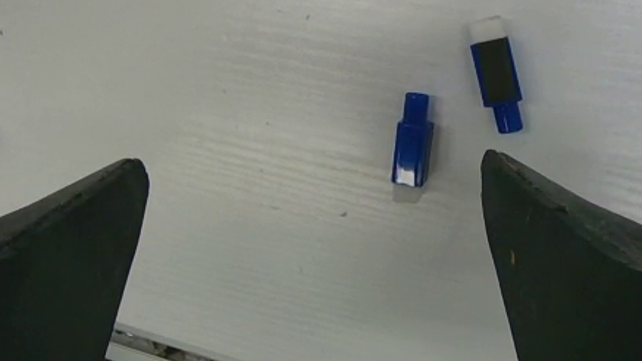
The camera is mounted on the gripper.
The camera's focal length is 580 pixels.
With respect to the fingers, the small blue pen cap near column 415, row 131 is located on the right.
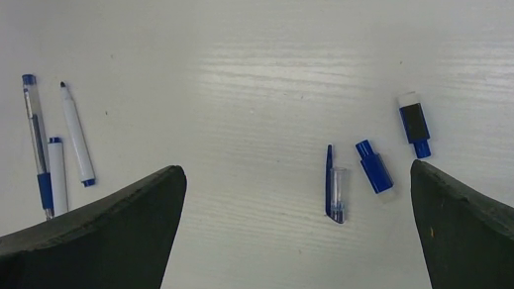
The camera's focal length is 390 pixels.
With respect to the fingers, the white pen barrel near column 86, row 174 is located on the left.
